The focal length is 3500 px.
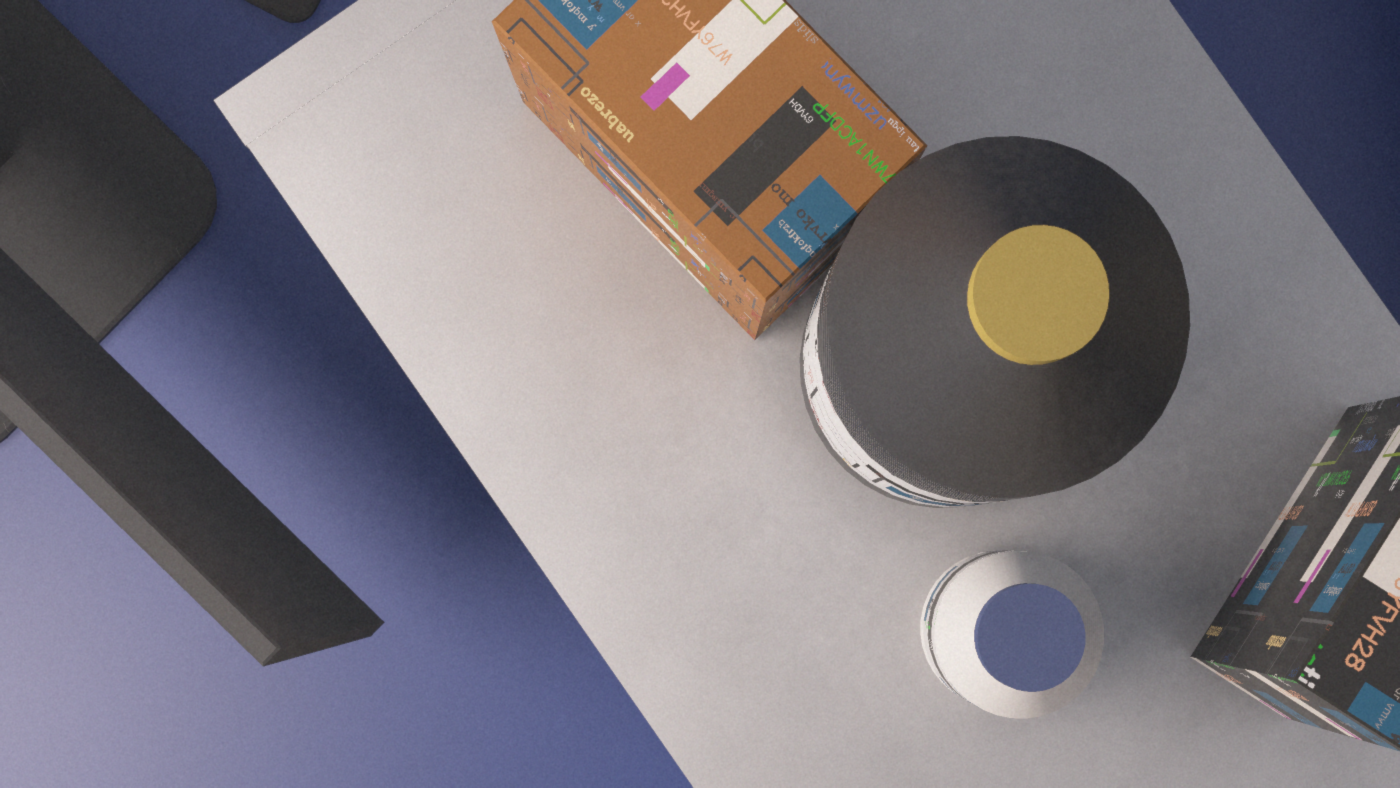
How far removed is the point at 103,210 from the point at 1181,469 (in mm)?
596

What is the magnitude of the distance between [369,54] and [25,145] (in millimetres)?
462

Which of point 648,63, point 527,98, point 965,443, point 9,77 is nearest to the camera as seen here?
point 965,443

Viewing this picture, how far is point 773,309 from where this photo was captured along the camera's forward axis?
0.995 meters

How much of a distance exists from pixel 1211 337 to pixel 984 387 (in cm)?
29.2

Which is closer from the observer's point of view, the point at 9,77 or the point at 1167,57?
the point at 1167,57

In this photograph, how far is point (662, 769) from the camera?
1505mm

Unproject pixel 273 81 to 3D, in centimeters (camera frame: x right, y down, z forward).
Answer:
(-13.2, -9.7, 108.4)

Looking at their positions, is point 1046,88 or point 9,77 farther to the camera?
point 9,77

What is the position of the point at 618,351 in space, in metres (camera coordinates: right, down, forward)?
(-0.025, -0.013, 1.081)

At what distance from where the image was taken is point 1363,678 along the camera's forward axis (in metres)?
0.889

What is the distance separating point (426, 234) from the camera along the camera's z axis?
1.082 metres

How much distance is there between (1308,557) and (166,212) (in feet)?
2.201

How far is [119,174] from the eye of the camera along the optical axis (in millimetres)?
1505

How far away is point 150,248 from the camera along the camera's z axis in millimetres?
1504

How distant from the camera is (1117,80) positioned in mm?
1084

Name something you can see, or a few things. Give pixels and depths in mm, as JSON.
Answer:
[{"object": "box", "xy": [714, 132], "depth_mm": 914}]

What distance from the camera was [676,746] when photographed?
1.075m
